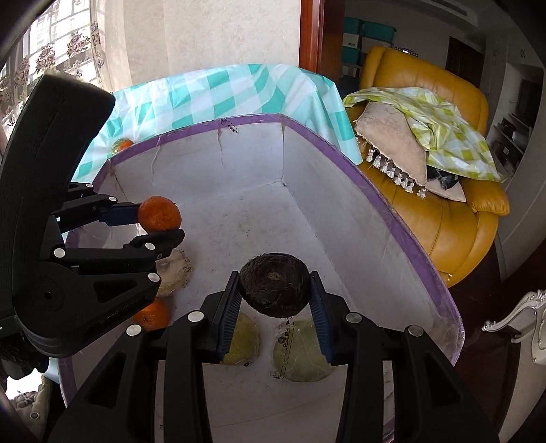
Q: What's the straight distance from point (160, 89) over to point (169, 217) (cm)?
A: 50.7 centimetres
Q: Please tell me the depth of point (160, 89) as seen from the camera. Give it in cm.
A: 41.7 centimetres
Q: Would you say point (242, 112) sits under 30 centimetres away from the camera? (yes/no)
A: no
